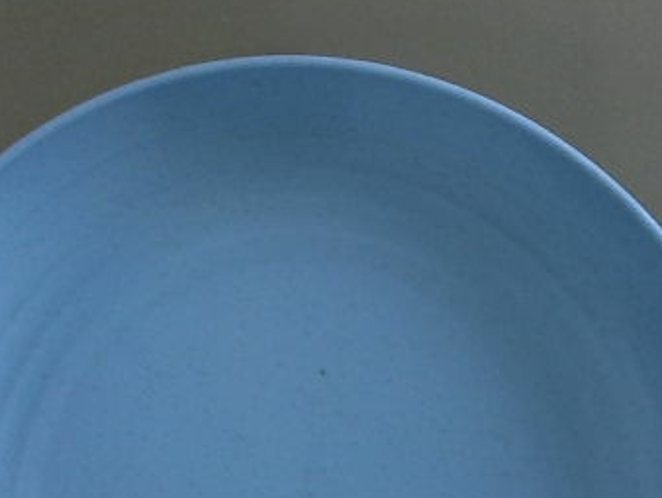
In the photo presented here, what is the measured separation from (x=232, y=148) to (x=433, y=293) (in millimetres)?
63

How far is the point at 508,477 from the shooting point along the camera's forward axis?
22.1cm

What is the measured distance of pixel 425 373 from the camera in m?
0.227

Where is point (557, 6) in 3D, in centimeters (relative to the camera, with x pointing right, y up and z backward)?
(6.0, 6.4, -23.7)

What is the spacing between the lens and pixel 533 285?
22.1 centimetres

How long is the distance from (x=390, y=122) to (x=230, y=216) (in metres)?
0.049

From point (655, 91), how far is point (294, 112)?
93 mm

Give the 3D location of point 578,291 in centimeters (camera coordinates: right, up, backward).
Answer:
(6.0, -1.0, -21.7)

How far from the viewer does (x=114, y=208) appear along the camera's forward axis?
0.234 m

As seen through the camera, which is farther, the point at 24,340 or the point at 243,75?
the point at 24,340

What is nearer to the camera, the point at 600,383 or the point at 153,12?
the point at 600,383

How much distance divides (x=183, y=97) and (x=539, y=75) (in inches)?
3.62

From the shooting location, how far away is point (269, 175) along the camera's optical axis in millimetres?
232

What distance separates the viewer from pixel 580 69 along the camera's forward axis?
234 mm

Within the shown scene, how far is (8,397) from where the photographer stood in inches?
9.38

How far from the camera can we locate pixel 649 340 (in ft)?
0.688

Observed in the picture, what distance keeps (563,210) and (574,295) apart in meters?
0.021

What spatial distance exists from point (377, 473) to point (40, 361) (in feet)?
0.302

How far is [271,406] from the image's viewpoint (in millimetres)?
232

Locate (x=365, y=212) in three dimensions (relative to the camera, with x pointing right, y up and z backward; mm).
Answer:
(9, 9, -230)

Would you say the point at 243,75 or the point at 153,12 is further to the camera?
the point at 153,12
